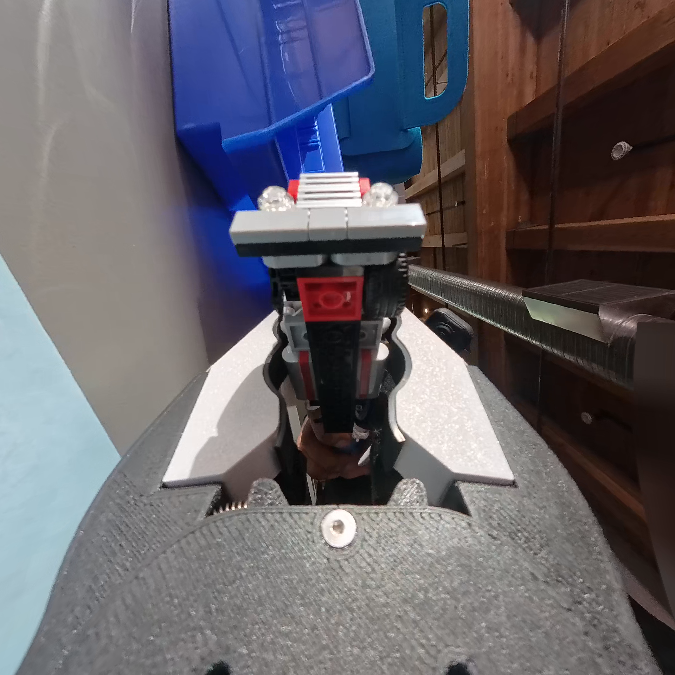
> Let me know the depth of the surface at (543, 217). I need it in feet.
11.1 feet
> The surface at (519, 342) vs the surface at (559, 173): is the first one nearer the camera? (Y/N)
N
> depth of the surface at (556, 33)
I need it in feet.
9.2 feet
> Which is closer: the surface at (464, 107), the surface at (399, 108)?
the surface at (399, 108)
